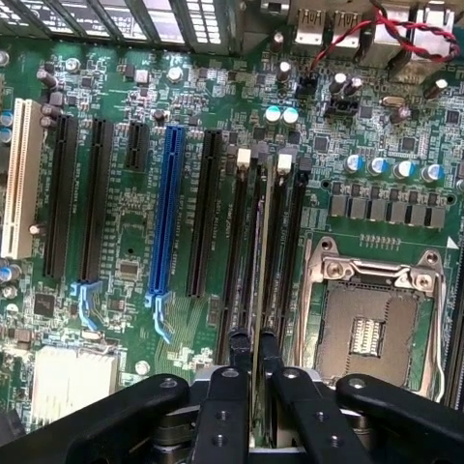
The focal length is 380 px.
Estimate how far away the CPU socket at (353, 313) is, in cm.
19.9
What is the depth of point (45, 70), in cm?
21.1
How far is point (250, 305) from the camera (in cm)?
20.8
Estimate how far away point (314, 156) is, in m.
0.204
